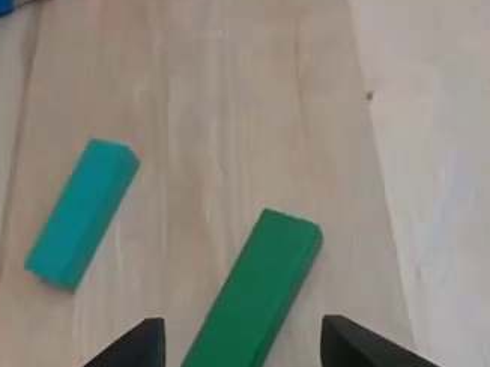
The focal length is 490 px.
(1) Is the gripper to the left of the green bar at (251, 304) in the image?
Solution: yep
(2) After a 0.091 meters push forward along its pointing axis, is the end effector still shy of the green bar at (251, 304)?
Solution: nope
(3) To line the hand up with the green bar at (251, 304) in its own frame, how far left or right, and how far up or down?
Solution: right: 0.010 meters, down: 0.024 meters
